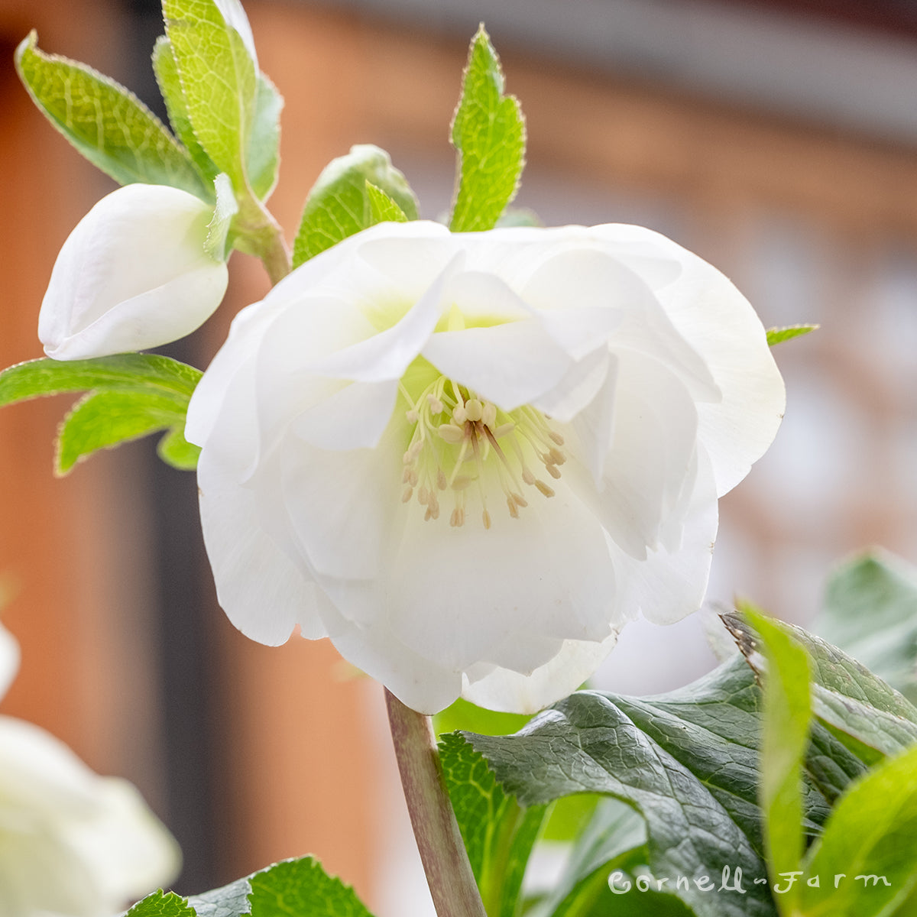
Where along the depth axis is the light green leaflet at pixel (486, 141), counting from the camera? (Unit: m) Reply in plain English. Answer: Roughly 0.191 metres from the viewpoint.
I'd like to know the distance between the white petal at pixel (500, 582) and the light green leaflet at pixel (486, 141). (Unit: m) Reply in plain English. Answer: The distance is about 0.053 metres.
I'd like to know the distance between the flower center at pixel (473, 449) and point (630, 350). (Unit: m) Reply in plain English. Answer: I'd say 0.034 metres.
